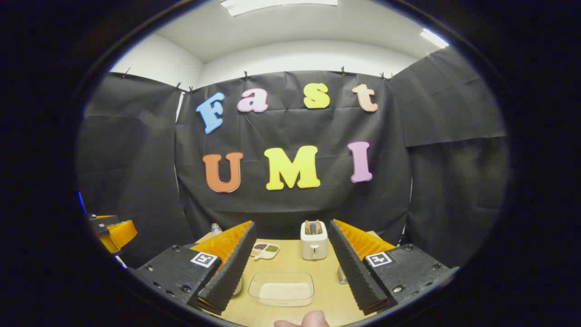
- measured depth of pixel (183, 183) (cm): 83
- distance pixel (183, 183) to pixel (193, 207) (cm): 22
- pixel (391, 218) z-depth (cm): 87
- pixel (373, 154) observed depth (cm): 92
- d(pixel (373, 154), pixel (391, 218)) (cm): 60
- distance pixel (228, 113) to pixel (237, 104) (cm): 11
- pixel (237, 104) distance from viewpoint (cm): 95
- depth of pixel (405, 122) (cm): 84
